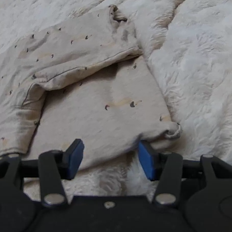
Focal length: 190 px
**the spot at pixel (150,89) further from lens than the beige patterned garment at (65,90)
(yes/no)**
no

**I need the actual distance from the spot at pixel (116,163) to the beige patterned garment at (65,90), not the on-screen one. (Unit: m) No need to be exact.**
0.12 metres

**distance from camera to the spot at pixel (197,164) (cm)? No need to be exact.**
9 centimetres

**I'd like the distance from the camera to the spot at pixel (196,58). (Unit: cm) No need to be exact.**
20 centimetres

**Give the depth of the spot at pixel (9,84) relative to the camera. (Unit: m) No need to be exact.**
0.27 metres

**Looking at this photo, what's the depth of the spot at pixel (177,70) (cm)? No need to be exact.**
20 centimetres

